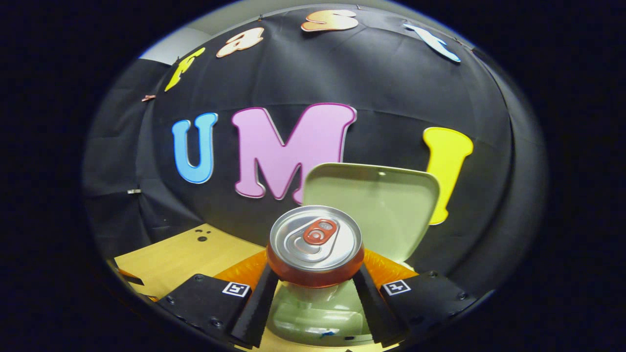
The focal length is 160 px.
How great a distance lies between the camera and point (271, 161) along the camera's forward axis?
407 mm

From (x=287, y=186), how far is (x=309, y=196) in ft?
0.77

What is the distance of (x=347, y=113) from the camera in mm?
320

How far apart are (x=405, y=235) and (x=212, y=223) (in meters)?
0.88

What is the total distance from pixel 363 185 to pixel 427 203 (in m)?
0.09

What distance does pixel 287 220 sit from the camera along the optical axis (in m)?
0.10

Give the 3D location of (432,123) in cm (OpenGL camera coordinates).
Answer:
(27.8, 15.2, -26.1)

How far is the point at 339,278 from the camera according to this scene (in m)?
0.08

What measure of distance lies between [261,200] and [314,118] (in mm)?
316

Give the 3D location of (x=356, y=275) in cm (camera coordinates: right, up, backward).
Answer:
(3.2, -7.8, -9.3)

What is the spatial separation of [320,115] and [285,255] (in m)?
0.34

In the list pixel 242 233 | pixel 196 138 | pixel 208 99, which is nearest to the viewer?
pixel 208 99

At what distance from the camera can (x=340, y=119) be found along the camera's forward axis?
329 mm

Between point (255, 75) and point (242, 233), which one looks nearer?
point (255, 75)

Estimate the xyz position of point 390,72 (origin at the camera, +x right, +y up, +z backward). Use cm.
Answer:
(18.9, 30.1, -25.5)

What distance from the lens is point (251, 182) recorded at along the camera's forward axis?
452 millimetres

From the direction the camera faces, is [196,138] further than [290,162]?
Yes

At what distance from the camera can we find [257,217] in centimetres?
51.5

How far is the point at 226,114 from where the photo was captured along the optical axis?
0.40m

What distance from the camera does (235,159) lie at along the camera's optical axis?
0.44 m

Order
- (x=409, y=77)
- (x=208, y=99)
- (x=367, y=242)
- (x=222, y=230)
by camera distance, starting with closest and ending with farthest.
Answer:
(x=367, y=242) → (x=409, y=77) → (x=208, y=99) → (x=222, y=230)

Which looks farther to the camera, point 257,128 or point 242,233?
point 242,233

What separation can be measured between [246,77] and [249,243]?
2.552ft
